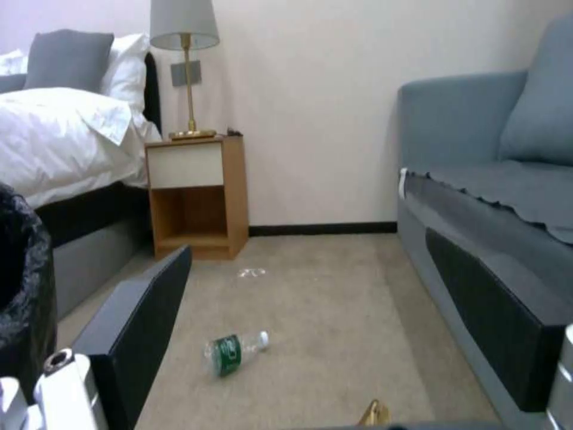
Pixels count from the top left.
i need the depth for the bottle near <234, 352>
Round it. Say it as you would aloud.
Seventy-one centimetres
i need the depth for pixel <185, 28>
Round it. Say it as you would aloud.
One hundred twenty-six centimetres
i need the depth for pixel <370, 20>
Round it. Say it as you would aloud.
One hundred forty-four centimetres
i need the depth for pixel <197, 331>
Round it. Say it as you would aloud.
Ninety centimetres
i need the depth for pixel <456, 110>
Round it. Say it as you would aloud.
One hundred twenty-nine centimetres
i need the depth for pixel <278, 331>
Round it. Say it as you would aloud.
Eighty-seven centimetres
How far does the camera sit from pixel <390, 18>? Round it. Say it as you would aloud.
One hundred forty-three centimetres
